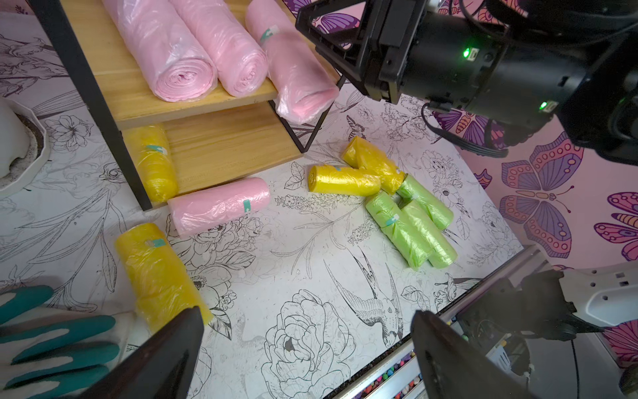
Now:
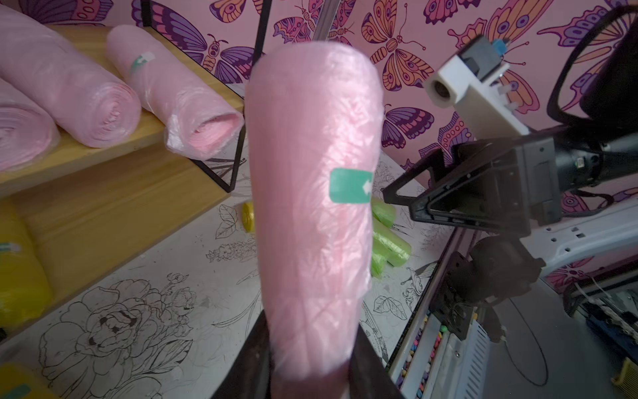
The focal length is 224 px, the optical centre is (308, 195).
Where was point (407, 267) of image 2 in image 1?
[446, 272]
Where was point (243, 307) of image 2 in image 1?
[294, 248]
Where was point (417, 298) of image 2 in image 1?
[446, 302]
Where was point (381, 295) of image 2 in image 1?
[412, 286]
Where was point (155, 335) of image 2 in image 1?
[232, 242]
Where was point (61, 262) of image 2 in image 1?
[184, 170]
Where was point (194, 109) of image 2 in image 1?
[301, 83]
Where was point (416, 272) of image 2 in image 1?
[454, 280]
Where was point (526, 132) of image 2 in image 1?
moved
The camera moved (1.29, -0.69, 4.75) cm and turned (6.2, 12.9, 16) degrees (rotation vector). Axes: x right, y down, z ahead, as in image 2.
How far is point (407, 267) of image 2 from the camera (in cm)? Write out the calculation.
In image 1: (446, 272)
Lens distortion: small
Corrected for the turn = (446, 272) rotated by (-6.2, -12.9, -16) degrees = (405, 258)
Shift in y = 258 - 267 = -9 px, too small to triangulate
Depth ≈ 46.7 cm
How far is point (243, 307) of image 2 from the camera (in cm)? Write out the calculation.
In image 1: (294, 248)
Lens distortion: small, but non-square pixels can throw off triangulation
Depth ≈ 30.9 cm
